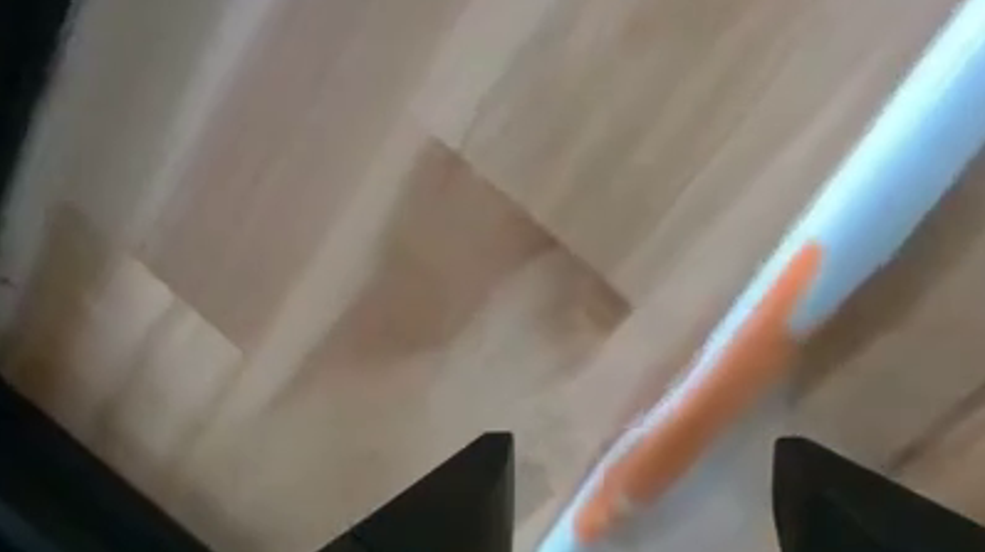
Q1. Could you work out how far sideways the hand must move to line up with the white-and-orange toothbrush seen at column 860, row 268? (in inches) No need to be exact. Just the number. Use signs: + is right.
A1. +1

